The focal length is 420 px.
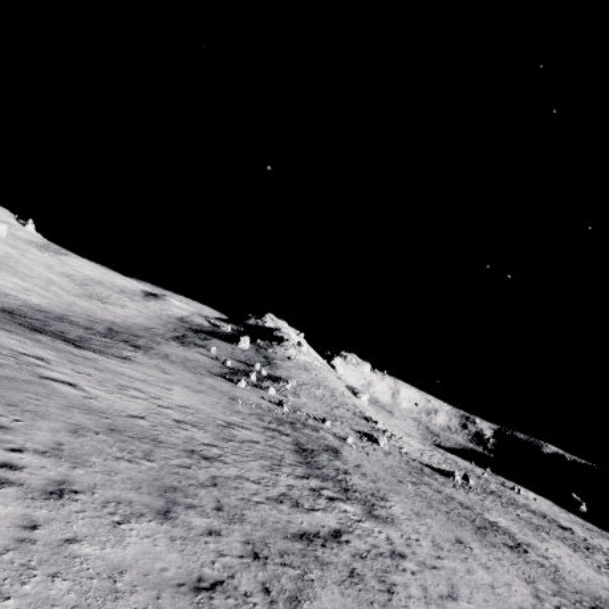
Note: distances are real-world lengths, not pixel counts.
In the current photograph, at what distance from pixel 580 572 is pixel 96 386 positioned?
110ft

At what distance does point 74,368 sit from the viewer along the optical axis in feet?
67.8

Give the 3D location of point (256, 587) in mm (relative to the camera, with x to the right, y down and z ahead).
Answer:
(-853, 5338, 7955)

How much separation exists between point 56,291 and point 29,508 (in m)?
74.1

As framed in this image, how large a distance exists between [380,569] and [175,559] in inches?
281

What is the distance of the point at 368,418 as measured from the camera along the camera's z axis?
73.2 meters

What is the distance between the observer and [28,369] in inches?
637

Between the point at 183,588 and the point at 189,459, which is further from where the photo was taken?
the point at 189,459

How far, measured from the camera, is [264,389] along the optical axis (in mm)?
61283

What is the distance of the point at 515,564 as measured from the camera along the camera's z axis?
2120cm

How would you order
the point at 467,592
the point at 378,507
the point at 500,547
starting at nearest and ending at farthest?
1. the point at 467,592
2. the point at 378,507
3. the point at 500,547

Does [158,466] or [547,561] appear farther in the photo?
[547,561]

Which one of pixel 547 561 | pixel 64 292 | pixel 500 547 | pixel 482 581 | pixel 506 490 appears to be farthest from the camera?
pixel 64 292

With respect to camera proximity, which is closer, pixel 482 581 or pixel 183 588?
pixel 183 588

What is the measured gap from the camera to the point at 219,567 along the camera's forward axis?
8.06 meters

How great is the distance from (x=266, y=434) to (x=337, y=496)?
955 cm

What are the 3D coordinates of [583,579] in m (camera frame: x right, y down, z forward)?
(18.32, 18.15, 25.53)

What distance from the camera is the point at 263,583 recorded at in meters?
8.22

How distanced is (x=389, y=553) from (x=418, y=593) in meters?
2.55

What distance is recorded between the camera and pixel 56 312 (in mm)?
51761

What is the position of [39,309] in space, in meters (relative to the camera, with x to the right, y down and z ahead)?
(-27.31, 0.82, 47.66)

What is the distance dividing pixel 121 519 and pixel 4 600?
3.30 meters

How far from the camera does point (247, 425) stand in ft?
92.3
